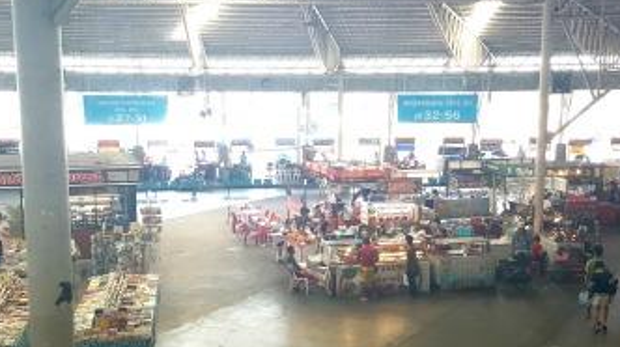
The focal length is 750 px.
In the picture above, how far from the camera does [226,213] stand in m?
30.6

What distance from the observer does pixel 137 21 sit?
1358 inches

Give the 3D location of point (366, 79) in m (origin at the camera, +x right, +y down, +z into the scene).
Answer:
(2.84, -4.67, 37.57)

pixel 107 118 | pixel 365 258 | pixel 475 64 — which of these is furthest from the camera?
pixel 475 64

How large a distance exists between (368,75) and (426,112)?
36.6 ft

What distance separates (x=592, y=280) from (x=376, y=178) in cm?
1574

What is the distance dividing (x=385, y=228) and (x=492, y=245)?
4149 mm

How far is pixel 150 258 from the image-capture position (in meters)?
20.7

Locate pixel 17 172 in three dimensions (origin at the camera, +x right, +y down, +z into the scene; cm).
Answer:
(-788, -2, 2061)

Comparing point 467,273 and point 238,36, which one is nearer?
point 467,273

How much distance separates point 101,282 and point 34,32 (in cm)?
879

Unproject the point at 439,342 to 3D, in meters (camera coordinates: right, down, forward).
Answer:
(2.29, 2.98, 13.15)

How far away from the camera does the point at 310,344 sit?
42.9 ft

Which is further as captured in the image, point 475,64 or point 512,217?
point 475,64

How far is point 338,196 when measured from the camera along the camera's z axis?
1206 inches

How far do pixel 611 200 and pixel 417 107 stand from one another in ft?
26.2

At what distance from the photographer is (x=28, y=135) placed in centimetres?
770

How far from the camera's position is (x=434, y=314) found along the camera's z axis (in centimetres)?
1519

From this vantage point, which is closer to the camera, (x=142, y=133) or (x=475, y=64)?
(x=475, y=64)

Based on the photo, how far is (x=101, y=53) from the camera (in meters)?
38.4

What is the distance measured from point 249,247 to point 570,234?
9.45m

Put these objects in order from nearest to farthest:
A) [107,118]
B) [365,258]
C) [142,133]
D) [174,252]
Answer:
[365,258]
[174,252]
[107,118]
[142,133]

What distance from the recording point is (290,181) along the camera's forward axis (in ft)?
126
